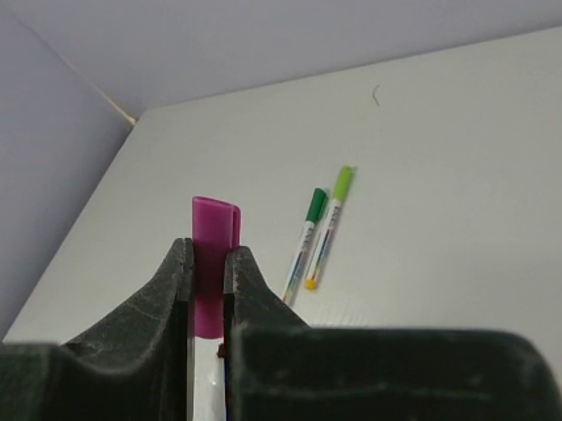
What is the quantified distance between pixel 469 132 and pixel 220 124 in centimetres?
37.0

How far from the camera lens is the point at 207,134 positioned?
75.8 centimetres

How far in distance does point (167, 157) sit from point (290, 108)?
8.50 inches

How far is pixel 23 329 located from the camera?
0.72 m

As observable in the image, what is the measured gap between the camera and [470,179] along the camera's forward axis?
47.4cm

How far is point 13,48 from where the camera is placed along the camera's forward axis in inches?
31.09

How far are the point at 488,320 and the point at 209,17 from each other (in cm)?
49.7

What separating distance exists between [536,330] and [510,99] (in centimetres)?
23.2

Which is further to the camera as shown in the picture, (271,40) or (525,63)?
(271,40)

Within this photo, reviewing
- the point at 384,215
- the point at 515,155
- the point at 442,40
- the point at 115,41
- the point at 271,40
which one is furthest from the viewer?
the point at 115,41

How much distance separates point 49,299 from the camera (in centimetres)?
72.7

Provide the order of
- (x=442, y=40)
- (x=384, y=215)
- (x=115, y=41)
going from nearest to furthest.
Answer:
(x=384, y=215)
(x=442, y=40)
(x=115, y=41)

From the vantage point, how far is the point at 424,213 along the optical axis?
0.48 m

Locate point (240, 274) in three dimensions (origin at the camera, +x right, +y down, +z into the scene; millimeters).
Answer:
(-9, 14, 115)

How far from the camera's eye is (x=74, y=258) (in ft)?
2.48

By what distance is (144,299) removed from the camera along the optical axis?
0.10 meters

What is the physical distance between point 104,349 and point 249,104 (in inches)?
27.34

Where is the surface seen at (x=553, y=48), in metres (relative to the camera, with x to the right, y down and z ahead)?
(0.261, -0.156, 0.510)

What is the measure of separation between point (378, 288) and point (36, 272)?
61.3 cm

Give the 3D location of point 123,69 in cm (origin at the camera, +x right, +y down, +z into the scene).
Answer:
(-26.2, -23.5, 83.2)

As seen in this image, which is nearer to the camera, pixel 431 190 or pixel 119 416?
pixel 119 416

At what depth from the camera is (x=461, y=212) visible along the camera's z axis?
458 mm

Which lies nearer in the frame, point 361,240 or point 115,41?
point 361,240
